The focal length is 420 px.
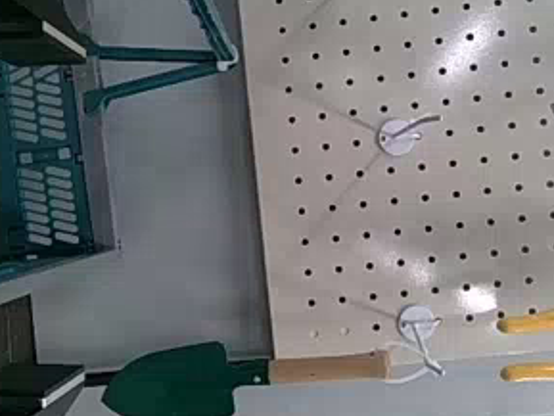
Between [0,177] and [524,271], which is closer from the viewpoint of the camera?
[0,177]

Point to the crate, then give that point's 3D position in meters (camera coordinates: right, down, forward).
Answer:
(4, 156), at (-0.218, -0.042, 0.337)

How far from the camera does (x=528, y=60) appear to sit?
0.38 metres

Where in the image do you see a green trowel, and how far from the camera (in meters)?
[196,382], 0.308 meters

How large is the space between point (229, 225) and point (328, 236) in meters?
0.10

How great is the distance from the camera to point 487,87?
381 mm

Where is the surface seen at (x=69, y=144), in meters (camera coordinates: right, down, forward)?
(-0.165, -0.050, 0.334)

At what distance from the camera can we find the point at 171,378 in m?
0.31

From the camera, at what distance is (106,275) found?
1.435 ft

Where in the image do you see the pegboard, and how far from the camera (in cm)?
(455, 213), 38.2 cm

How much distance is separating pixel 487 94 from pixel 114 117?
1.216ft

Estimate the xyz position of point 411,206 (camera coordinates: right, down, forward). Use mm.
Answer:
(125, -2, 385)

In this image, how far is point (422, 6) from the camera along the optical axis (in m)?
0.39

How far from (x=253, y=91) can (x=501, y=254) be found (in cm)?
27.8

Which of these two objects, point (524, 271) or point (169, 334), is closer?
point (524, 271)

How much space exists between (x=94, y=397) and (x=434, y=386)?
34.9cm

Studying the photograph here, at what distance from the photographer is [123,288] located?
436 mm

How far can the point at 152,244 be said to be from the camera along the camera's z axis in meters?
0.43

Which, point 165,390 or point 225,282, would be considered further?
point 225,282

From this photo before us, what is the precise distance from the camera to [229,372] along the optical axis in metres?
0.31
